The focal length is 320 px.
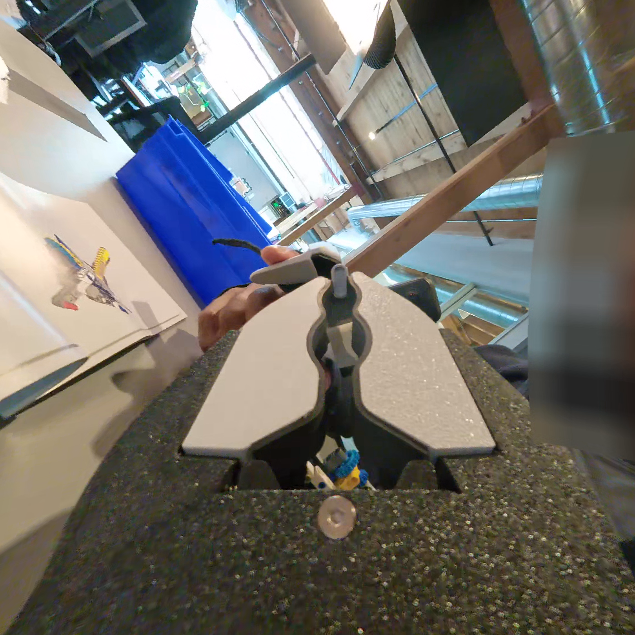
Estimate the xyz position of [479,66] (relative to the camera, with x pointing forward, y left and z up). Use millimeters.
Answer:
(1847, -1039, 1602)

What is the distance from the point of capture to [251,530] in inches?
2.00

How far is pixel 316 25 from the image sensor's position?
0.671 m

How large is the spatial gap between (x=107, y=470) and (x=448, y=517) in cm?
6.2

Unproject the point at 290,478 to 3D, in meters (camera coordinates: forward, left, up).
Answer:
(0.209, 0.015, -0.101)

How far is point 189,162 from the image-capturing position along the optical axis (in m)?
0.391

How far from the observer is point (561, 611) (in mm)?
40

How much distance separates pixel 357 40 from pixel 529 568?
85.7cm

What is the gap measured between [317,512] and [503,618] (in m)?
0.027

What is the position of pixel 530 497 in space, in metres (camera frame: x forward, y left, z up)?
(0.055, -0.038, -0.032)

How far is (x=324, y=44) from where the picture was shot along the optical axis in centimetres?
67.4

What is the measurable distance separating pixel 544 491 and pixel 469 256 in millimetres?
4305

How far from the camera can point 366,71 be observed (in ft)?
12.812

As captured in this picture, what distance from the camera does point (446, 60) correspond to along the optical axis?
5.944 ft

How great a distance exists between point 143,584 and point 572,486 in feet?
0.231

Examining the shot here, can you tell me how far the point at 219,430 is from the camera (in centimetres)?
7.0

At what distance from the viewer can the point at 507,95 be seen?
1930 millimetres
